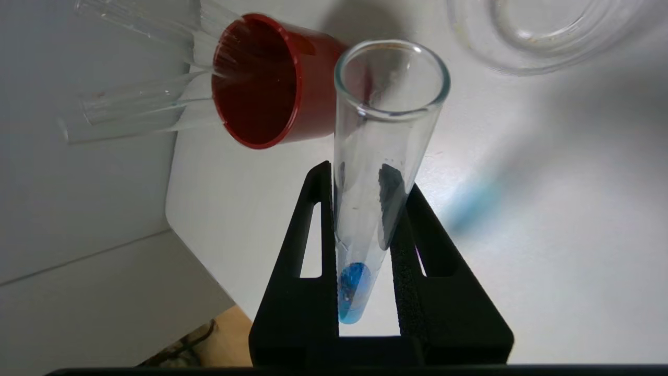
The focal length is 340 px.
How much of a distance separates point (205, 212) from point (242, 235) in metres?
0.073

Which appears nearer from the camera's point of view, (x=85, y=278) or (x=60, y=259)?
(x=60, y=259)

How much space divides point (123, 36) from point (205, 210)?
21.4 cm

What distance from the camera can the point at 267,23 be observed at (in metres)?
0.195

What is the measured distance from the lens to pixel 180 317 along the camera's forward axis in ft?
2.379

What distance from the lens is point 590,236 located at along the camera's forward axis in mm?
200

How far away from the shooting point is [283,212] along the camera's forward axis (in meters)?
0.353

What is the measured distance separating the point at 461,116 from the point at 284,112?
0.424 ft

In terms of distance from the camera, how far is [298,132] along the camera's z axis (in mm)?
215

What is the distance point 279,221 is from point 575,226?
10.14 inches

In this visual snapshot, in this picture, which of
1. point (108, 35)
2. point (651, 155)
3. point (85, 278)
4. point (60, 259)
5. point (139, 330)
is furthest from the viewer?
point (139, 330)

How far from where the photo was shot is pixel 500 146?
22.0 centimetres

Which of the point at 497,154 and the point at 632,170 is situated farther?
the point at 497,154

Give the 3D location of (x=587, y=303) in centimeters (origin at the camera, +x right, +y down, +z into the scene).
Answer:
(16.0, 7.4, 20.8)

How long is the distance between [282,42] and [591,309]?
26.1 centimetres

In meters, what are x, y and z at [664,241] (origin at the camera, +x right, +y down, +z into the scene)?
(0.181, 0.030, 0.181)

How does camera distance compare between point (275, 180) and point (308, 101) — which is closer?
point (308, 101)

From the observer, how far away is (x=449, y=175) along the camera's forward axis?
0.243 metres

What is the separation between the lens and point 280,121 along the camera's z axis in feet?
0.831

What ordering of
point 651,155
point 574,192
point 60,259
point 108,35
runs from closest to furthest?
point 651,155 → point 574,192 → point 108,35 → point 60,259

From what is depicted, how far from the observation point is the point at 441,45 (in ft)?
0.748

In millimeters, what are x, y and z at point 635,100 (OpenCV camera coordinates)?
(162, -45, 177)

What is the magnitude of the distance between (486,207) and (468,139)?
1.91 inches
